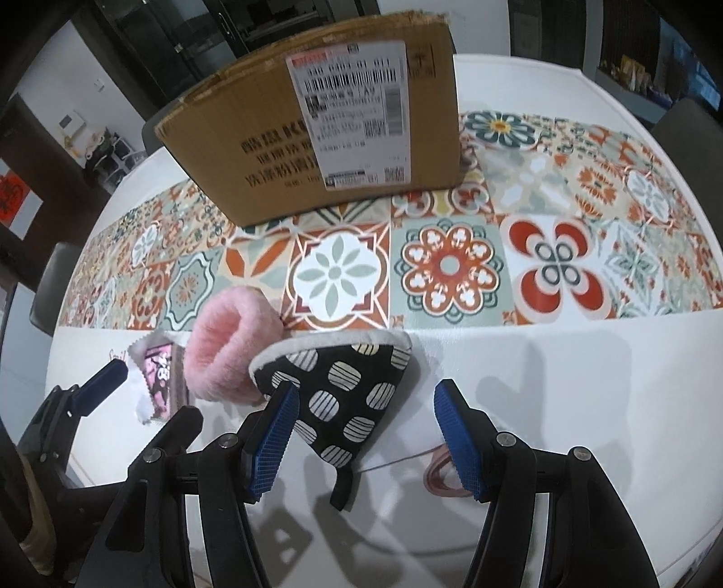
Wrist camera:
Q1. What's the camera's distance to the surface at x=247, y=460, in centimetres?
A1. 6.9 centimetres

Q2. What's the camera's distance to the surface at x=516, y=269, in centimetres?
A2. 18.3 centimetres

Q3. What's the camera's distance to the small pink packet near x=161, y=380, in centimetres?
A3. 19.4 centimetres

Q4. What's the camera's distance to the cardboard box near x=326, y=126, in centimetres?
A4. 16.4 centimetres

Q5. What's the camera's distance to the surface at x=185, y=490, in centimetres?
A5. 6.0 centimetres

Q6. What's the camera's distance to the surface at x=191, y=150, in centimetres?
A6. 16.4 centimetres

